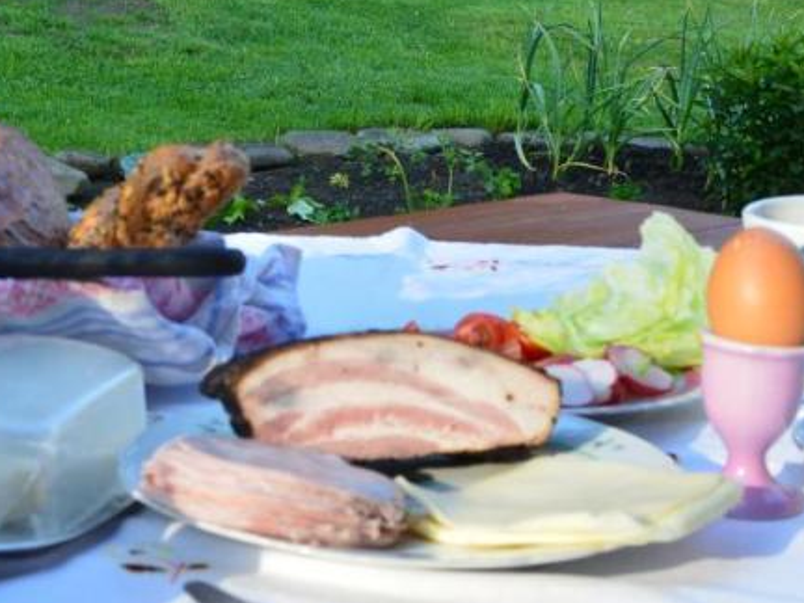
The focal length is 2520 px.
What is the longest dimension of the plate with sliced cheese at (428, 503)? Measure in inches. 8.9 inches
